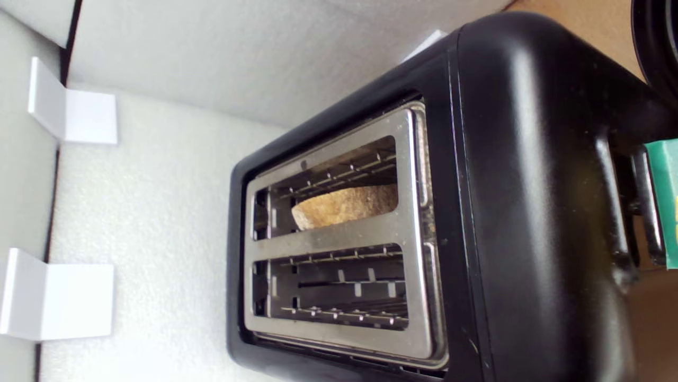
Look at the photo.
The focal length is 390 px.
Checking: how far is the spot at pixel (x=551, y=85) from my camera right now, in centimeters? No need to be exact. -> That's 23 cm.
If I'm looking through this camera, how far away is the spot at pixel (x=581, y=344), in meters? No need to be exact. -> That's 0.21 m.
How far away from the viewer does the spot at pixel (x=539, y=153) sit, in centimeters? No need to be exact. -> I'd say 23 cm.
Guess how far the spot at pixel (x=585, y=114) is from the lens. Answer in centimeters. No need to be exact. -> About 23 cm.
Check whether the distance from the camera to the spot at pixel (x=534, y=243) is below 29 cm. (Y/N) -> Y
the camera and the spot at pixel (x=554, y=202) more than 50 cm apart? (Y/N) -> N
